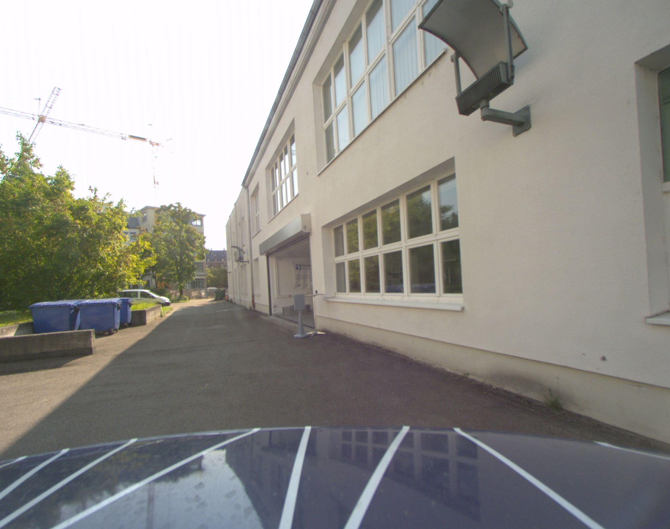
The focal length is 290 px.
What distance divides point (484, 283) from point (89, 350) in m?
8.12

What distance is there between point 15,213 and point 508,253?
1844cm

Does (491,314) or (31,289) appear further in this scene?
(31,289)

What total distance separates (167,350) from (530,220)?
828 centimetres

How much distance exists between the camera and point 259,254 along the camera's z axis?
16912mm

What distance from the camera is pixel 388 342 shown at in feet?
18.8

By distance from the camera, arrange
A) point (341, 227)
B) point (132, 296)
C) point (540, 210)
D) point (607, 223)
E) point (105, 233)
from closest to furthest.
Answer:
point (607, 223) → point (540, 210) → point (341, 227) → point (105, 233) → point (132, 296)

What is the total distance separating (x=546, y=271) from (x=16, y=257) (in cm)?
1837

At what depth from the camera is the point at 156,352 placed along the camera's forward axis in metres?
7.33

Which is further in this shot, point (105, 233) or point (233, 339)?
point (105, 233)

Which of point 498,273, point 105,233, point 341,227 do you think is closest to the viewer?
point 498,273

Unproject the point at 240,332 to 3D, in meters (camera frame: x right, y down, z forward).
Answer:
(-3.68, 2.59, 10.65)

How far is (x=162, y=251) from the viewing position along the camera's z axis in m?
42.9

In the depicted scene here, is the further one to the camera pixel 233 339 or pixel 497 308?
pixel 233 339

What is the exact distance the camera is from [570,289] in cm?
301

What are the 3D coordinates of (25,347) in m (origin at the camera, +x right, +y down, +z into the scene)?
(-6.72, 1.79, 5.57)

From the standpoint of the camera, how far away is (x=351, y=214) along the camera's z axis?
6.80m

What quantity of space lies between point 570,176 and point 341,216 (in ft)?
15.5

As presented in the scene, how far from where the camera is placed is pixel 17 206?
11440mm

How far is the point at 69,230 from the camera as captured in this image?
1219 centimetres

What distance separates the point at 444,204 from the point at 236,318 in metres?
12.5

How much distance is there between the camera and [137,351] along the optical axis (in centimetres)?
750

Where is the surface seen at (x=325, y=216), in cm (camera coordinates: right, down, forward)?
(-32, -131, 808)
